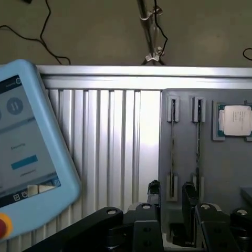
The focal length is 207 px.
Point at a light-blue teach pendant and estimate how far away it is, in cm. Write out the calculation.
Location: (18, 157)
Opposite edges: (33, 64), (33, 230)
Size in the image = 230 − 64 = 166 px
True size ≈ 22.8 cm
Depth = focal length × true size / size in the image = 207 × 22.8 / 166 = 28.4 cm
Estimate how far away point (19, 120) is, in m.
0.281
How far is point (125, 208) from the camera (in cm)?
31.4
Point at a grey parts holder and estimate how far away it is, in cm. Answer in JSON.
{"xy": [228, 173], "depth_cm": 29.8}
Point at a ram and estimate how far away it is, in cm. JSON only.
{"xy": [173, 141], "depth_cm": 30.2}
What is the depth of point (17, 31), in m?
1.190
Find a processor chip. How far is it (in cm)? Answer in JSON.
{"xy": [237, 120], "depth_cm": 28.5}
